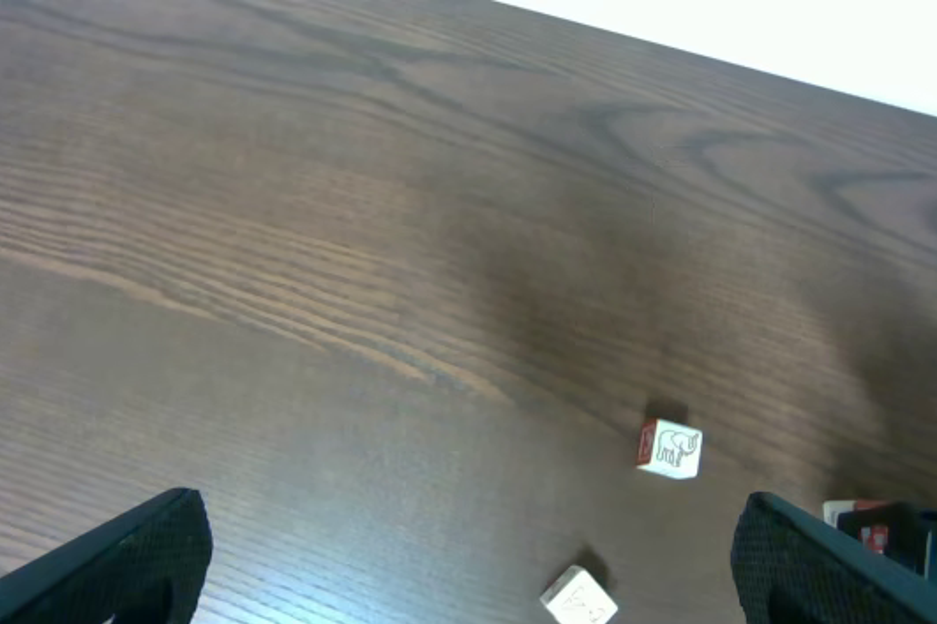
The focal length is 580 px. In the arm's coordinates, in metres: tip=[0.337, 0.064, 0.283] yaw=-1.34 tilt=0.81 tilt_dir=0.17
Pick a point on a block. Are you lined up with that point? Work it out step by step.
Block: at (667, 439)
Going straight down, the gripper lands at: (431, 525)
Offset right in the picture ≈ 0.148 m
Offset up in the picture ≈ 0.054 m
Picture right, in the arm's axes = (cos(yaw), sin(yaw)) = (cos(-1.34), sin(-1.34)) = (0.229, -0.973)
Picture up, in the arm's axes = (-sin(yaw), cos(yaw)) = (0.973, 0.229)
Move = offset right · picture right + offset up · picture up = 0.148 · (0.229, -0.973) + 0.054 · (0.973, 0.229) = (0.086, -0.132) m
Goal = tip + move = (0.337, 0.064) + (0.086, -0.132) = (0.423, -0.068) m
Distance to move = √(0.086² + (-0.132)²) = 0.158 m
Lined up (within 0.02 m)? 0.158 ≥ 0.02, so no
